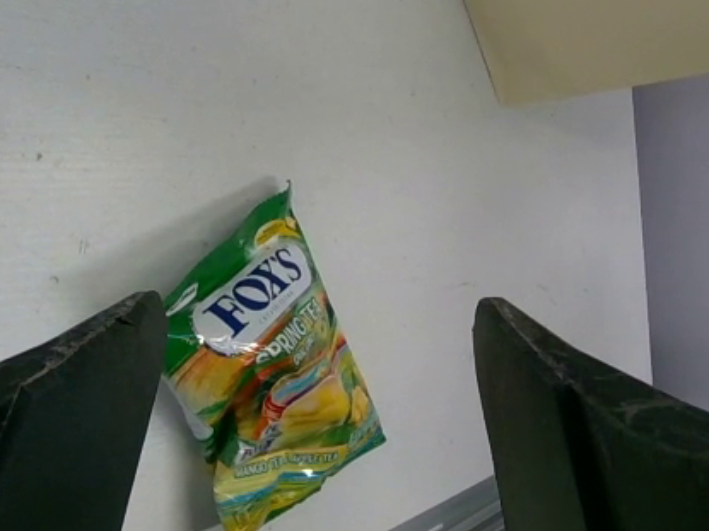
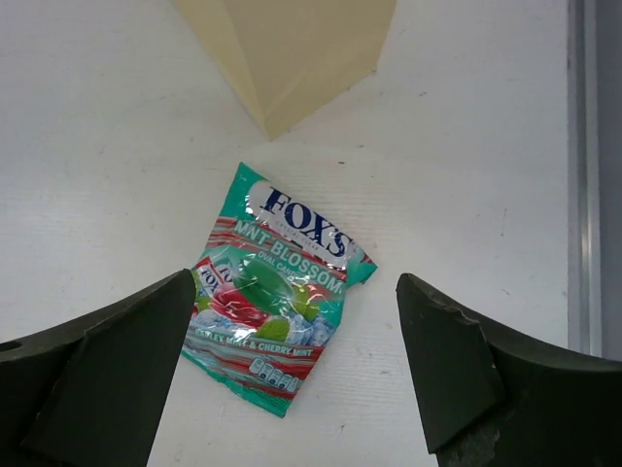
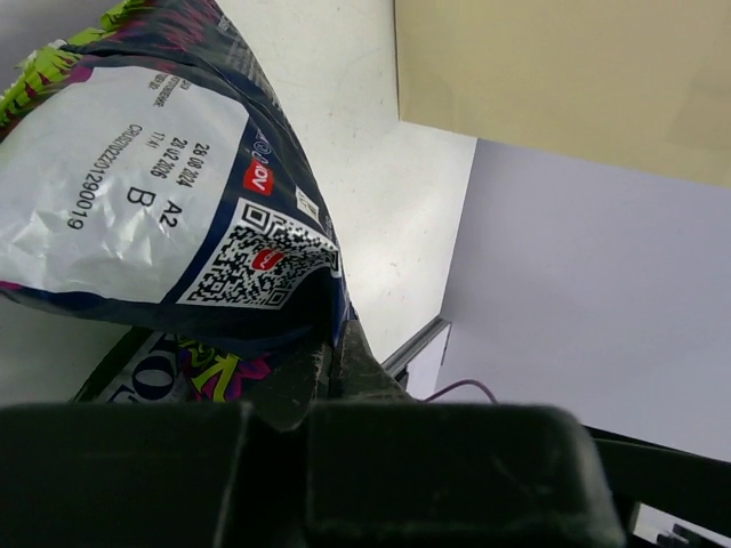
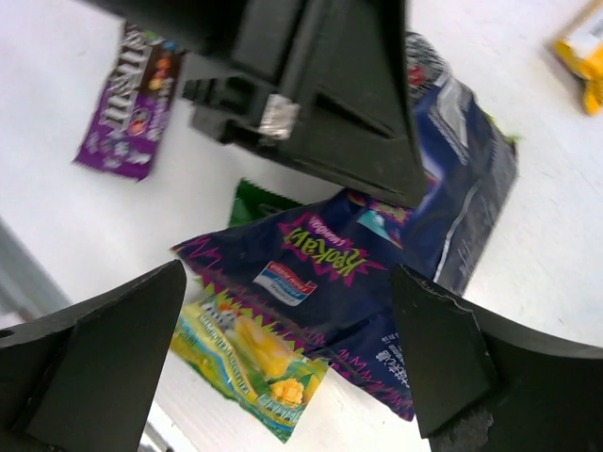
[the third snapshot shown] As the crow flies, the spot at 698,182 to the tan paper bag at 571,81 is 11.6 cm.
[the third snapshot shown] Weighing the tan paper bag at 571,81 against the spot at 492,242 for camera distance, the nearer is the tan paper bag at 571,81.
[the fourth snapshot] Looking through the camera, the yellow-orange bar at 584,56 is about 26.5 cm away.
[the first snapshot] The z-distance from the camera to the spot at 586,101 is 67.2 cm.
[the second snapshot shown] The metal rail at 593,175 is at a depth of 31.5 cm.
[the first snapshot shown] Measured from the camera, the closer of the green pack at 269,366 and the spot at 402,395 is the green pack at 269,366.
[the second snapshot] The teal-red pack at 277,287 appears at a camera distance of 28.3 cm.
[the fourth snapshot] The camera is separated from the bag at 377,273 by 17.2 cm.
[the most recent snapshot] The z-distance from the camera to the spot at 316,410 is 30.2 cm.
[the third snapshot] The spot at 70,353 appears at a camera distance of 20.7 cm.
